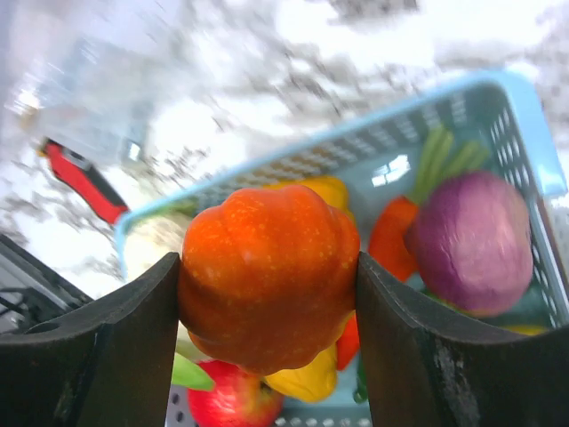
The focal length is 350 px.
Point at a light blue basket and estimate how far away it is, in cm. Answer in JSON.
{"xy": [491, 107], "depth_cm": 18.2}
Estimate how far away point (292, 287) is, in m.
0.12
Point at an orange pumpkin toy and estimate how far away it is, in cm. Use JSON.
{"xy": [268, 282], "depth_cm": 11.8}
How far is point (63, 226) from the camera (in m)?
0.46
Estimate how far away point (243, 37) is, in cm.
32.0
